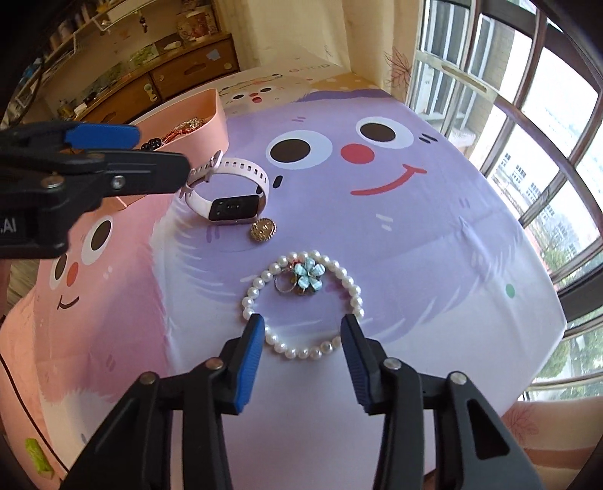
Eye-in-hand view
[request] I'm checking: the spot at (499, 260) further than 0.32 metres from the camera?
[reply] no
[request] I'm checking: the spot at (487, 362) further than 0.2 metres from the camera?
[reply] no
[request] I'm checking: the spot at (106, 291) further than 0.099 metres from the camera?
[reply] yes
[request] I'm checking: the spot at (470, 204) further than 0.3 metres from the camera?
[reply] no
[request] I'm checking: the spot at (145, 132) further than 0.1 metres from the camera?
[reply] yes
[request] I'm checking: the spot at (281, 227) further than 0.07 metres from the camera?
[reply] yes
